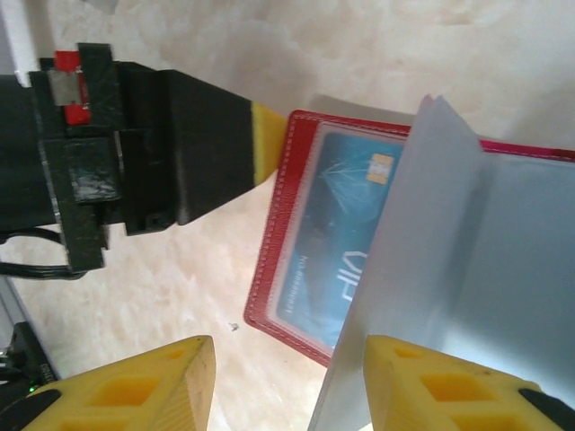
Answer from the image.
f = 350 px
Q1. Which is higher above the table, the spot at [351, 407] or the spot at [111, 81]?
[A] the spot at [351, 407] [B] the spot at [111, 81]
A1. B

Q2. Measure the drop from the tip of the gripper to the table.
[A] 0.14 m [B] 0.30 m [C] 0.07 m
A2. C

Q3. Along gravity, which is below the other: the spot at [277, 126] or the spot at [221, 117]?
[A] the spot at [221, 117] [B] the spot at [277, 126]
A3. B

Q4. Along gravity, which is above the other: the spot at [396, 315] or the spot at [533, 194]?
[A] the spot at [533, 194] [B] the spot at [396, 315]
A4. B

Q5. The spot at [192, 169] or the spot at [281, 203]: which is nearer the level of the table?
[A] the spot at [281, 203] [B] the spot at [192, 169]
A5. A

